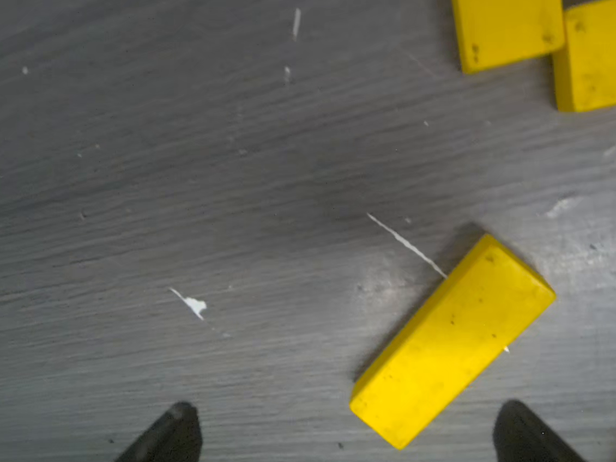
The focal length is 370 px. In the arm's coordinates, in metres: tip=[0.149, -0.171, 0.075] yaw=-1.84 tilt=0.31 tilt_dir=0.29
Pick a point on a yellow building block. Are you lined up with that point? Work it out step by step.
Yellow building block: pixel (492, 296)
Going straight down, the gripper lands at: (362, 311)
Gap right in the picture ≈ 0.048 m
Gap up in the picture ≈ 0.017 m
Picture right, in the arm's axes = (cos(yaw), sin(yaw)) = (cos(-1.84), sin(-1.84)) = (-0.266, -0.964)
Picture up, in the arm's axes = (-sin(yaw), cos(yaw)) = (0.964, -0.266)
Move = gap right * picture right + gap up * picture up = 0.048 * (-0.266, -0.964) + 0.017 * (0.964, -0.266) = (0.004, -0.051) m
New position = tip + move = (0.149, -0.171) + (0.004, -0.051) = (0.153, -0.222) m
Length of the move = sqrt(0.004^2 + (-0.051)^2) = 0.051 m
Lined up (within 0.02 m)? 0.051 >= 0.02, so no
